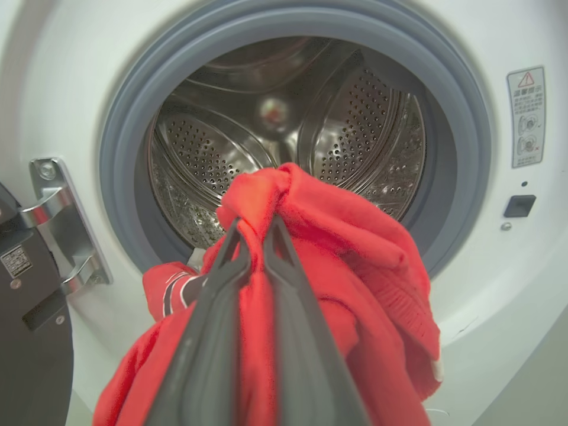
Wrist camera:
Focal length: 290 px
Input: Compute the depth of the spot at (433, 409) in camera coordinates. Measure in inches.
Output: 17.6
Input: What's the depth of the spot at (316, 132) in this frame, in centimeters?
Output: 63.5
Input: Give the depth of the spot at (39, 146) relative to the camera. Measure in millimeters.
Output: 220
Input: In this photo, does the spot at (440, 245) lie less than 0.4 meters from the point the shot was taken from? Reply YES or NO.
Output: YES
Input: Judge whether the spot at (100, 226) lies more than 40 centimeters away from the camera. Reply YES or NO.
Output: NO
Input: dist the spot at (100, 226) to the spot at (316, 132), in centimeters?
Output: 48.1
